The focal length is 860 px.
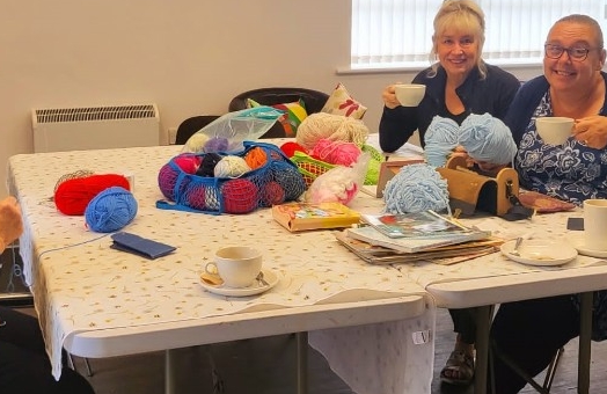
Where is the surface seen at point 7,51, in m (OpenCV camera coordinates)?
(-1.45, -0.71, 4.10)

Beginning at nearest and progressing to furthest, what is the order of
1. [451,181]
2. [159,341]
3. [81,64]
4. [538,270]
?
[159,341] < [538,270] < [451,181] < [81,64]

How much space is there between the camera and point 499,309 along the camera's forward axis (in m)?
2.43

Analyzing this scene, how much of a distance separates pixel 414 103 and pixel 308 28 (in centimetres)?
228

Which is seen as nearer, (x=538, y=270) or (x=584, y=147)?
(x=538, y=270)

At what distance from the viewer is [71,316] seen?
138cm

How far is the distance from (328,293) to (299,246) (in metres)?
0.31

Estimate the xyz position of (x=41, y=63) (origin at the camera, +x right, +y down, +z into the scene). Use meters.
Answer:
(-1.30, -0.66, 4.17)

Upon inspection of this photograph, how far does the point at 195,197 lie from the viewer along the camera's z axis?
6.74 ft

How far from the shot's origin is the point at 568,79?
2417mm

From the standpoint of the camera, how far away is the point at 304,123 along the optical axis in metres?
2.50

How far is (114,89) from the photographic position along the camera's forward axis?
4.33m

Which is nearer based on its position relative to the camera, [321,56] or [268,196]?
[268,196]

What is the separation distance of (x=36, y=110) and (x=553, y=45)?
8.77 ft

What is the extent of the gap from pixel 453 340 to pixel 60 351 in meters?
2.10

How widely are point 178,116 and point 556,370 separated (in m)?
2.37

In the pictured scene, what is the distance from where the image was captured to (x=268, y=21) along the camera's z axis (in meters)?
4.55

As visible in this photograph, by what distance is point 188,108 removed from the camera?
4.49 meters

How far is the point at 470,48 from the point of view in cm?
297

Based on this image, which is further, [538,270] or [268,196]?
[268,196]

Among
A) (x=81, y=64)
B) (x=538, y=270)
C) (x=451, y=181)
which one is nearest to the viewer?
(x=538, y=270)

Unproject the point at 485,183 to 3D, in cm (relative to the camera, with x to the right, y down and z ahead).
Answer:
(42, -3, 201)

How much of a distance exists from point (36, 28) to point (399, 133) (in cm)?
216
